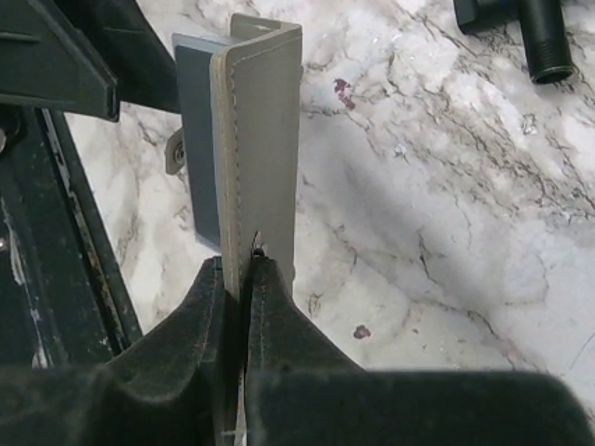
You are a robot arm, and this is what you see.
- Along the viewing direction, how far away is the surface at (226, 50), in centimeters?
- Roughly 10.1 cm
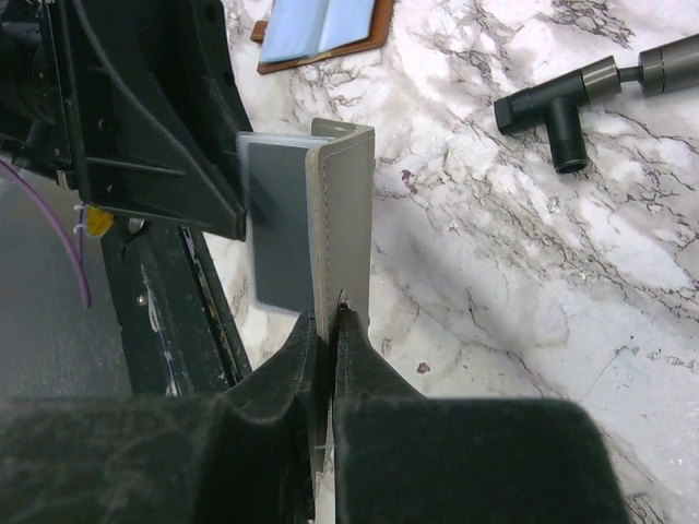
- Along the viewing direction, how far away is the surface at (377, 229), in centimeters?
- Roughly 34.8 cm
